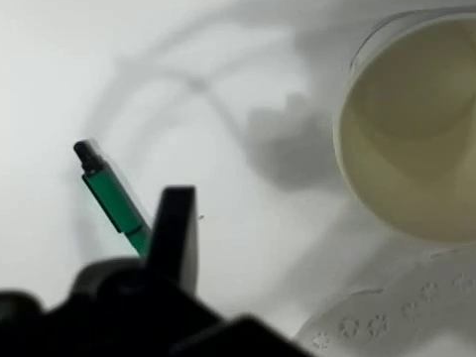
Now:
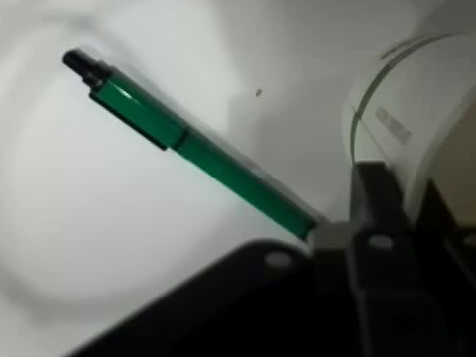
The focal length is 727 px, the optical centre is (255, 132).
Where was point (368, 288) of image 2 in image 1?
on the gripper
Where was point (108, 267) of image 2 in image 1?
[38, 298]
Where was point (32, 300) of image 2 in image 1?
out of view
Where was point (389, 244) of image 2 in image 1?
on the gripper
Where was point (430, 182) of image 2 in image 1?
on the gripper
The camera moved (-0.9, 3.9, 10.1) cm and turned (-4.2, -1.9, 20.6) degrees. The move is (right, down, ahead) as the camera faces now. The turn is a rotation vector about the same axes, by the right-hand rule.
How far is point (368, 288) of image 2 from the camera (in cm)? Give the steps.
In image 1: it moves with the camera, so can't triangulate
Depth ≈ 10.9 cm
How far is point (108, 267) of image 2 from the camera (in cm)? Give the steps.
In image 1: (38, 298)
Lens distortion: small
Without the rotation = (38, 298) rotated by (4.2, 1.9, -20.6) degrees = (128, 302)
Disparity in y = 302 − 267 = 35 px
Pixels from centre = 302 − 132 = 170 px
Depth = (focal length × move down − pixels from centre × move ahead) / disparity = (727 × 3.9 − 170 × 10.1) / 35 = (2835.3 − 1717) / 35 = 1118.3 / 35 = 32.0 cm
